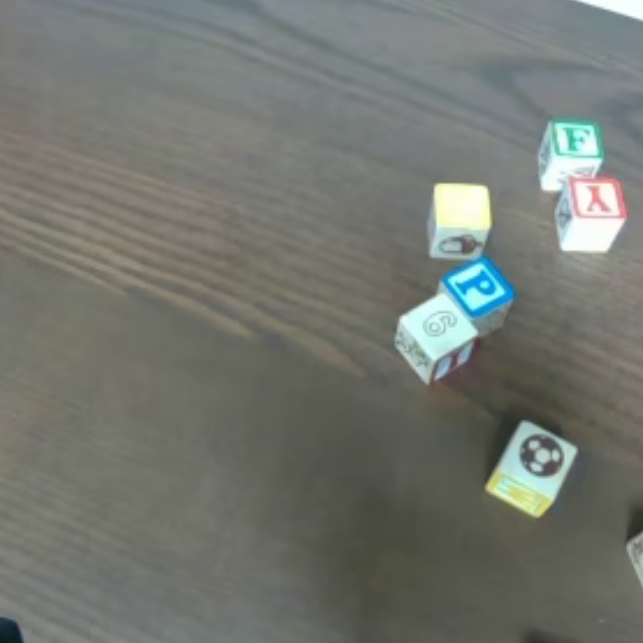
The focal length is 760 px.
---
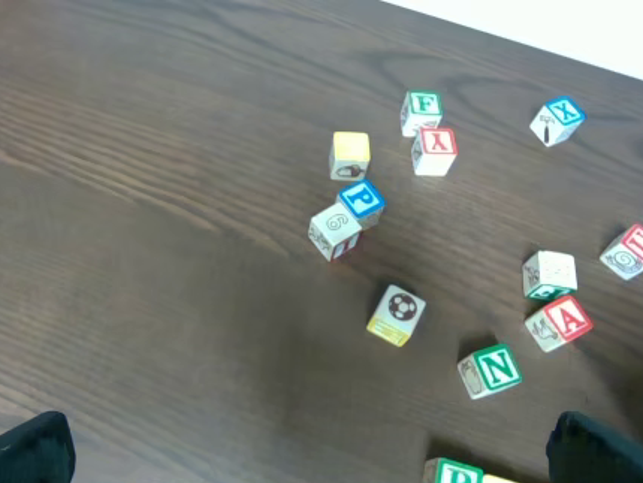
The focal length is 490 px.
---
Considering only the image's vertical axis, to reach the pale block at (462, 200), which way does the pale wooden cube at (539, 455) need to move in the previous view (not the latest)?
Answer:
up
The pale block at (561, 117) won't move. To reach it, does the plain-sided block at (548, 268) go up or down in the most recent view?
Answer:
up
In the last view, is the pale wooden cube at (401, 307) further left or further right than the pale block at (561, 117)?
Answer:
left
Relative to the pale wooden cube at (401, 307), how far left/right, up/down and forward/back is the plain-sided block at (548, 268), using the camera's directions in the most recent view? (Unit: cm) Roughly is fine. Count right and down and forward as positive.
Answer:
(+12, -3, +3)
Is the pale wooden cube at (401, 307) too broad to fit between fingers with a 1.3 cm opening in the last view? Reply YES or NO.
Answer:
YES
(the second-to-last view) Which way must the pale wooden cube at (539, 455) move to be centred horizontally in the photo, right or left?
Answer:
left
